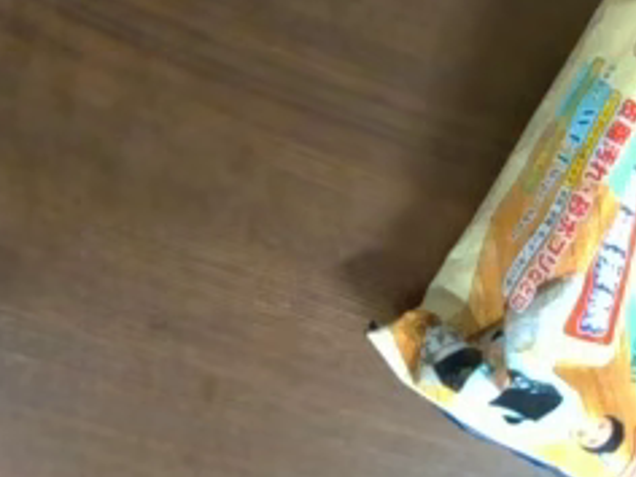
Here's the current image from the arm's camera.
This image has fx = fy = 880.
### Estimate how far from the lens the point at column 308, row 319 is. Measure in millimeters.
About 344 mm

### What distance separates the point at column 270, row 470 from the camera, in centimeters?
About 35.7 cm

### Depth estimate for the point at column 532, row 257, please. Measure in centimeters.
About 29.3 cm

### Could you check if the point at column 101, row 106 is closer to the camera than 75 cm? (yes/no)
Yes

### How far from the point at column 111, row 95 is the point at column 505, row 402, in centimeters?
About 17.7 cm

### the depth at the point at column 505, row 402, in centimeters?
About 30.1 cm

